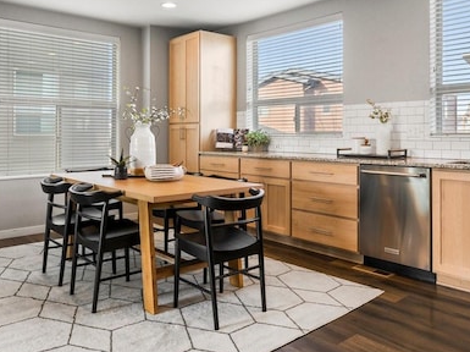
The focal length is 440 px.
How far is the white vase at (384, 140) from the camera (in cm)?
410.9
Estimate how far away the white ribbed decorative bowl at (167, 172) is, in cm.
335.4
